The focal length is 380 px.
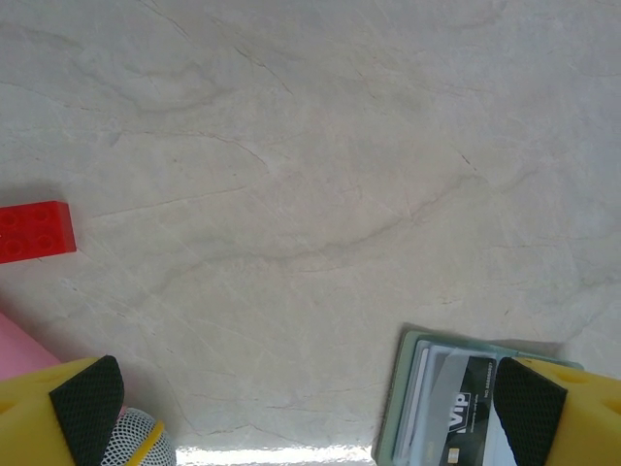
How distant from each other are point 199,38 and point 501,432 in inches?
14.58

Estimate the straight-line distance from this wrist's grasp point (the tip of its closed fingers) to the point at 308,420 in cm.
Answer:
20.6

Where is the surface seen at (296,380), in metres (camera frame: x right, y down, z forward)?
(-0.006, 0.104, 0.271)

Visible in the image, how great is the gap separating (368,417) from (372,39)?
28.5 centimetres

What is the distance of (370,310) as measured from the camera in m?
0.28

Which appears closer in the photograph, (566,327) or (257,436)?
(257,436)

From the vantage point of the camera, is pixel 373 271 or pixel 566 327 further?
pixel 566 327

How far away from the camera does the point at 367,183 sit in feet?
0.94

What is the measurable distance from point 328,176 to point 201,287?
0.391 feet

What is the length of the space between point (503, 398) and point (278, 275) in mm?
191

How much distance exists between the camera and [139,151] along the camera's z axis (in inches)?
9.81

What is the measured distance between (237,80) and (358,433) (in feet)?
0.89

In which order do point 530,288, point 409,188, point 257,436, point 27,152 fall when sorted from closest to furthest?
point 27,152 < point 257,436 < point 409,188 < point 530,288

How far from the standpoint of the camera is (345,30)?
11.11 inches

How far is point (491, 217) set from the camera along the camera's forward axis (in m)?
0.31

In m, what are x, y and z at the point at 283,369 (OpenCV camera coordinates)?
(-0.015, 0.096, 0.269)

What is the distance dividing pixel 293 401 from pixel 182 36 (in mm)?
264

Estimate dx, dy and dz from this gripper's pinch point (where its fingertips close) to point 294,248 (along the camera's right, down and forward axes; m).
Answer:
(-0.008, -0.025, 0.179)

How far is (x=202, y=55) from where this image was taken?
0.26 m

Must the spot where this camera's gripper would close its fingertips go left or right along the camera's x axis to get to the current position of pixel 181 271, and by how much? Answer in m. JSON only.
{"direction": "left", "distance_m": 0.083}

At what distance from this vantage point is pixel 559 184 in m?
0.33

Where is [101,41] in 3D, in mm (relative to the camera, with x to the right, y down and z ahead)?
(-132, -125, 245)

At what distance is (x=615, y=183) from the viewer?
1.111ft

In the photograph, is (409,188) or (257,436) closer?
(257,436)

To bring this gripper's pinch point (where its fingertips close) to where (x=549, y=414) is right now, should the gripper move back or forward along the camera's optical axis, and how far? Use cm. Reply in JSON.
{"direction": "back", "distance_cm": 1.9}

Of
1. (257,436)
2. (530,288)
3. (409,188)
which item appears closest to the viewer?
(257,436)

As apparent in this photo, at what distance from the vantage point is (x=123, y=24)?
24.8 centimetres
